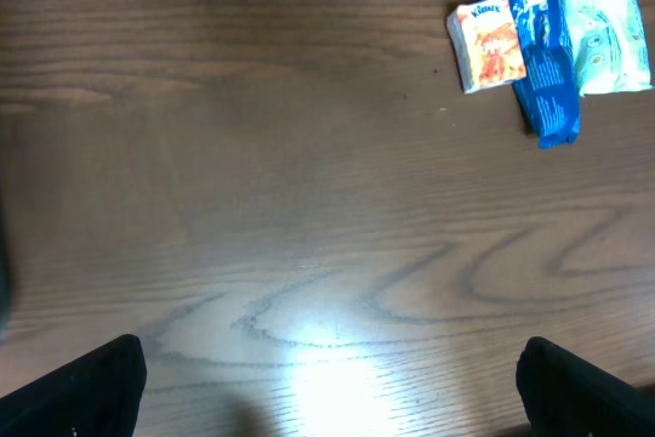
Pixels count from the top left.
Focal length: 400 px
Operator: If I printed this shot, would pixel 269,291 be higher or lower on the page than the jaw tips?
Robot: higher
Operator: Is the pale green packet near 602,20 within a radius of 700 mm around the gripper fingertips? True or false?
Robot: true
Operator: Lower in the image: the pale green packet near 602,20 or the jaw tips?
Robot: the jaw tips
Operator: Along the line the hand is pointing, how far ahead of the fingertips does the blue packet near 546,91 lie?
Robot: roughly 310 mm
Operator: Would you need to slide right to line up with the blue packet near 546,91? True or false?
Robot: true
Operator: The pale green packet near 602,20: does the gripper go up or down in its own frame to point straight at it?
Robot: up
